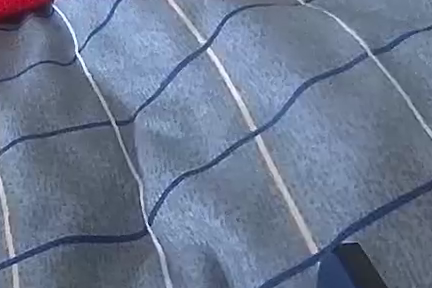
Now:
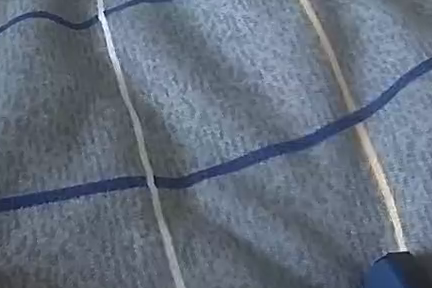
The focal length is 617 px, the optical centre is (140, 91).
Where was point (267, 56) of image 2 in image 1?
[162, 51]
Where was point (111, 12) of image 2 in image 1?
[84, 54]
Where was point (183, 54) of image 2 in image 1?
[122, 63]
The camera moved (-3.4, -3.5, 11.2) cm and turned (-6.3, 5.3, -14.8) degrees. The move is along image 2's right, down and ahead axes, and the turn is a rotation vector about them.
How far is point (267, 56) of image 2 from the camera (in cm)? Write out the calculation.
In image 1: (162, 51)
Lens distortion: small
With the camera's turn undone = (162, 51) rotated by (6.3, -5.3, 14.8) degrees = (124, -18)
Disparity in x = 124 − 267 = -143 px
Pixels from centre = 124 − 140 = -16 px
Depth = (focal length × move right − pixels from centre × move ahead) ÷ disparity = (617 × (-3.4) − (-16) × 11.2) ÷ (-143) = (-2097.8 − (-179.2)) ÷ (-143) = -1918.6 ÷ (-143) = 13.4 cm
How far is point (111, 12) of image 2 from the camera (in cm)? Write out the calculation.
In image 1: (84, 54)
Lens distortion: small
With the camera's turn undone = (84, 54) rotated by (6.3, -5.3, 14.8) degrees = (46, -36)
Disparity in x = 46 − 111 = -65 px
Pixels from centre = 46 − 140 = -94 px
Depth = (focal length × move right − pixels from centre × move ahead) ÷ disparity = (617 × (-3.4) − (-94) × 11.2) ÷ (-65) = (-2097.8 − (-1052.8)) ÷ (-65) = -1045 ÷ (-65) = 16.1 cm
